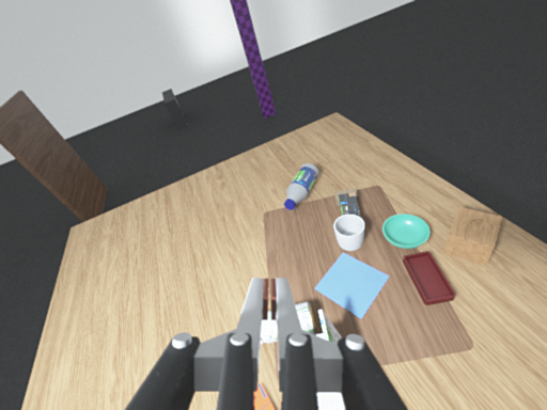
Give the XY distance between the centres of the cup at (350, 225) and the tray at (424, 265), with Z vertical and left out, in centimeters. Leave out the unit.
17
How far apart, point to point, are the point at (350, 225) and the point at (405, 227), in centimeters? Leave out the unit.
12
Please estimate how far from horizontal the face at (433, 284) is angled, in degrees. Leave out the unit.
0
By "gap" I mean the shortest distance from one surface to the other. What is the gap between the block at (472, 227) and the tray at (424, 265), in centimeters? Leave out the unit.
3
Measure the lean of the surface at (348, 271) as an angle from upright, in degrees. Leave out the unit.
90
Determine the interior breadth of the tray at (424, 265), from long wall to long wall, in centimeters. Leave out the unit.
5
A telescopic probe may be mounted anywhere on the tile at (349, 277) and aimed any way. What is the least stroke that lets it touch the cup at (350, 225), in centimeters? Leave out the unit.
1
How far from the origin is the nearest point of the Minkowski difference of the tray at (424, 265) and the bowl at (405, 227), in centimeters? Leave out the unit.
1
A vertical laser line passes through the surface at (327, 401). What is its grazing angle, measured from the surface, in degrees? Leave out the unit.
90
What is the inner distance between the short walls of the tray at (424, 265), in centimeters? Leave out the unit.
9
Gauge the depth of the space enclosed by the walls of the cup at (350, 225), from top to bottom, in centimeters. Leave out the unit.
5
